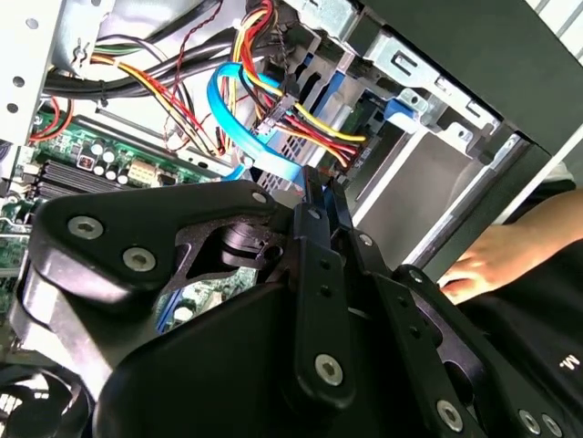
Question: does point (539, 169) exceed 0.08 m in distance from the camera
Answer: yes

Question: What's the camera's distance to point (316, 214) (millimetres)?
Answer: The depth is 125 mm.

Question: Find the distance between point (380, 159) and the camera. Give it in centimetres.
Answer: The camera is 18 cm from point (380, 159).

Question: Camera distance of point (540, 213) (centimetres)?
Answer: Roughly 47 cm from the viewpoint.

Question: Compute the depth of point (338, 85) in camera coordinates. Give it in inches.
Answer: The camera is 8 in from point (338, 85).

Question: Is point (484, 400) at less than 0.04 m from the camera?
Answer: no

